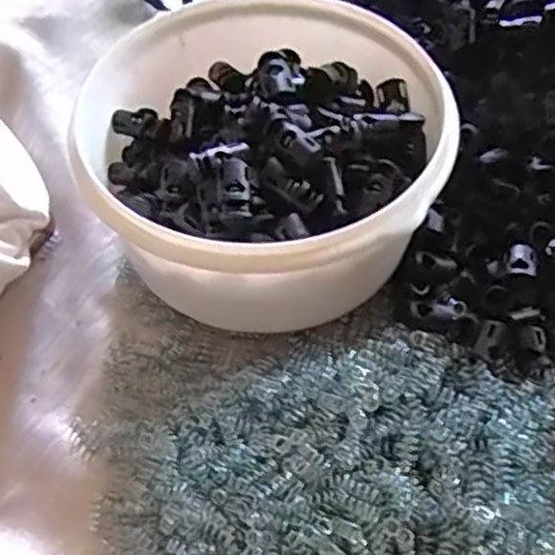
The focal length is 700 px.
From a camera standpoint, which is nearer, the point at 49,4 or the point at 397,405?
the point at 397,405

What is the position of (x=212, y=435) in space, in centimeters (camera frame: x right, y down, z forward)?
(-2.8, 6.8, 29.6)

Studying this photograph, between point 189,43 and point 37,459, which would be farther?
point 189,43

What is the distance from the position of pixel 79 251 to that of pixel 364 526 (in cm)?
19.9

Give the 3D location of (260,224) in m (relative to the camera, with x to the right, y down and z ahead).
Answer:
(-0.007, -0.021, 0.292)

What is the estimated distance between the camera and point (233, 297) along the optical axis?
293 mm

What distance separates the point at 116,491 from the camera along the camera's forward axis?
11.58 inches

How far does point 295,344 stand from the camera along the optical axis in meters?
0.330

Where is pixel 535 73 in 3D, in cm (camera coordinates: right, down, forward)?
(12.3, -9.6, 34.6)

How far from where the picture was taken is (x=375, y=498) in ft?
0.905

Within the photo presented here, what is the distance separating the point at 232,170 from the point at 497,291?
0.125m

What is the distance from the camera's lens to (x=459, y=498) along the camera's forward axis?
0.900 ft

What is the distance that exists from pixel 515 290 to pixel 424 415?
0.225 ft

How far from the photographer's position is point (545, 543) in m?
0.282

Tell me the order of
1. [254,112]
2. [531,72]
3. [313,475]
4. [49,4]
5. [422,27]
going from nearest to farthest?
1. [313,475]
2. [254,112]
3. [531,72]
4. [422,27]
5. [49,4]

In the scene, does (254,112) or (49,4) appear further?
(49,4)

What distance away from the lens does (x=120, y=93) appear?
342mm

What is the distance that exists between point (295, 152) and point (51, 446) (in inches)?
6.56

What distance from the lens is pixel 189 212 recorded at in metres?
0.299

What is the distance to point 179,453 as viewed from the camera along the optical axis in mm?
292

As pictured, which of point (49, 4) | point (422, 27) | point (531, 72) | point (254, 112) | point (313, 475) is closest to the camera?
point (313, 475)

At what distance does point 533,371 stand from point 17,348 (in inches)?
9.34

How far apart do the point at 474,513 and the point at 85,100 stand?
242mm
